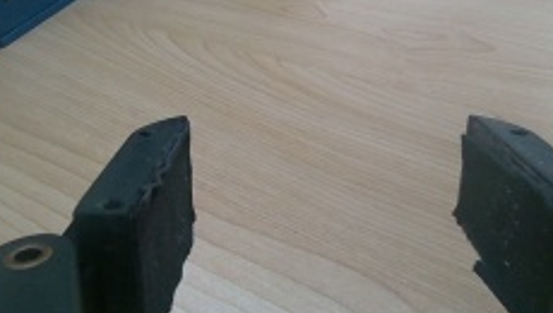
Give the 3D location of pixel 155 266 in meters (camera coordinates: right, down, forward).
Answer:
(-0.018, 0.016, 0.078)

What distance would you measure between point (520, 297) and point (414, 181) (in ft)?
0.433

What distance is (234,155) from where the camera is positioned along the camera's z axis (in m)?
0.241

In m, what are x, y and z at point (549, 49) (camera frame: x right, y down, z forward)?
(0.138, -0.054, 0.258)

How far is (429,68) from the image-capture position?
262 millimetres

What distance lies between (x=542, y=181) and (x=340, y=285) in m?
0.117

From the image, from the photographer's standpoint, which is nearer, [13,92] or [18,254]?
[18,254]

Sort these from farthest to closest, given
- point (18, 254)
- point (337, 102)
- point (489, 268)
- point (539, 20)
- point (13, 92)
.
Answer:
point (13, 92) > point (539, 20) > point (337, 102) > point (489, 268) > point (18, 254)

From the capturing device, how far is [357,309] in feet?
0.585

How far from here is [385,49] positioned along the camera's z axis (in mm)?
280

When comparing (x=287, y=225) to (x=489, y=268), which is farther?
(x=287, y=225)

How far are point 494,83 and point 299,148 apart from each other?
0.099 m

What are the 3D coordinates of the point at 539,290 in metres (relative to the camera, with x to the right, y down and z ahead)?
(0.039, 0.020, 0.077)

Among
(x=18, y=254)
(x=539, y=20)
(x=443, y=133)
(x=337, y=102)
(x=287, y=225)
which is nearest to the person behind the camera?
(x=18, y=254)

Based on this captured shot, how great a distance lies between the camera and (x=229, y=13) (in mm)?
335

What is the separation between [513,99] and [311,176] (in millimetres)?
101

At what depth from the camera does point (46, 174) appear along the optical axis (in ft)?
0.827

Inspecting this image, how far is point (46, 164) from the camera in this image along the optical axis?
25.7 cm

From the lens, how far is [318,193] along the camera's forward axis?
217 millimetres

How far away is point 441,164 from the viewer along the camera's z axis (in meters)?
0.216

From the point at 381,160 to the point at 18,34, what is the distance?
0.272 metres

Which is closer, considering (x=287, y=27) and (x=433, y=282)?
(x=433, y=282)

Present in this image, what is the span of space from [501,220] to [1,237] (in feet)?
0.695
